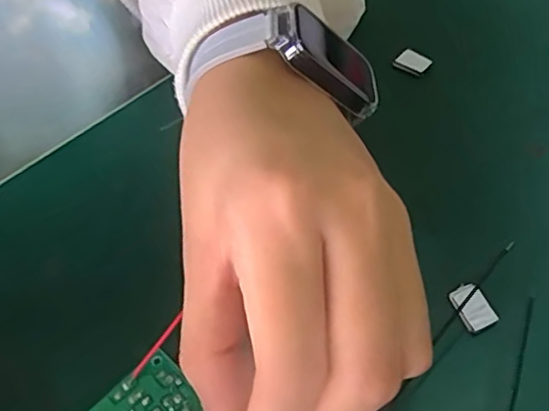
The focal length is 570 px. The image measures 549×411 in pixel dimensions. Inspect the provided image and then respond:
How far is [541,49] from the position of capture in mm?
264

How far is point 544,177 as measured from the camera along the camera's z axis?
0.223 metres

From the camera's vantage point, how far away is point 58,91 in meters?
0.295

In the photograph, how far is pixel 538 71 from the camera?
25.8 centimetres

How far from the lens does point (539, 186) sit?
0.221 metres

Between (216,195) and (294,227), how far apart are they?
29 mm

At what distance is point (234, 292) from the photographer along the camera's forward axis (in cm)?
16.8

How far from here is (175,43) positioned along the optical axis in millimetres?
255

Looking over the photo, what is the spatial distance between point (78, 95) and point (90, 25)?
0.133ft

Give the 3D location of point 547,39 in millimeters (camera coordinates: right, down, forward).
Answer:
(137, -84, 267)

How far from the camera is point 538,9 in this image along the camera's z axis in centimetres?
27.8

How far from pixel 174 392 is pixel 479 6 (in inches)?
9.50

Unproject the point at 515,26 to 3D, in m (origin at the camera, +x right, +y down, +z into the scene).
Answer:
(0.124, -0.093, 0.275)

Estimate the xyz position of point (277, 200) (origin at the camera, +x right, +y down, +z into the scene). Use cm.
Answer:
(0.1, -0.1, 13.5)

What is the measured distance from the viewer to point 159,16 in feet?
0.822

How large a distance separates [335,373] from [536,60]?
202 millimetres

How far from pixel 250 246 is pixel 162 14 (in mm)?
150

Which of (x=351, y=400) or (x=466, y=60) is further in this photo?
(x=466, y=60)

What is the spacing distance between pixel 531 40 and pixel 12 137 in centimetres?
26.2

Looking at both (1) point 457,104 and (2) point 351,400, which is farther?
(1) point 457,104
